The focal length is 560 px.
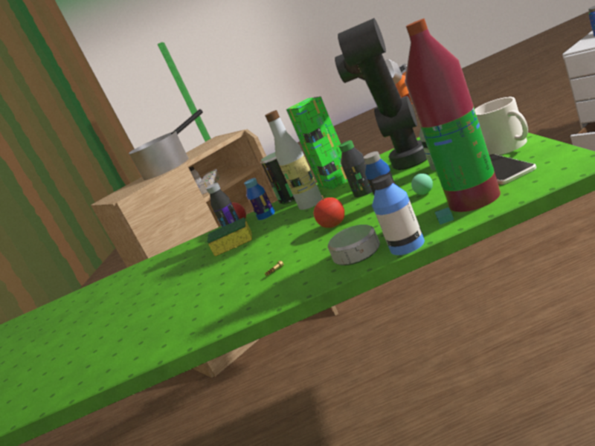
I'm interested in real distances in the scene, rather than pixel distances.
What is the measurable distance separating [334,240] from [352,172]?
278 millimetres

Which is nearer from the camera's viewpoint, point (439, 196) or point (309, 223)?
point (439, 196)

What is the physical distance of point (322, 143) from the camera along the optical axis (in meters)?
1.31

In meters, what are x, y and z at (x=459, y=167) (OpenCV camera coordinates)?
(0.259, -0.089, 0.890)

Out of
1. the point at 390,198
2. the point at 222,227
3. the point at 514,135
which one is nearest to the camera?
the point at 390,198

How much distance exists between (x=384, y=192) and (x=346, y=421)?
1.02 m

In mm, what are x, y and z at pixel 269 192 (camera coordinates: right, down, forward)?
(-119, -128, 2366)

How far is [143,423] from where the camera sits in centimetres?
209.4

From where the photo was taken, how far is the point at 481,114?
1074 mm

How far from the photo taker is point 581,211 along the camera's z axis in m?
2.17

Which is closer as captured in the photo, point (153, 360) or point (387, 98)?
point (153, 360)

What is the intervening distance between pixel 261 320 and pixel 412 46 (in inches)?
19.19

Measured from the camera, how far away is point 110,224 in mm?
2085

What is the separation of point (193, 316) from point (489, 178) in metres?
0.56

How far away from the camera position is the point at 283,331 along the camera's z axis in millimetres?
2290

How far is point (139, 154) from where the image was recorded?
6.806ft

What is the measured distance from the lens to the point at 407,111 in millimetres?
1201
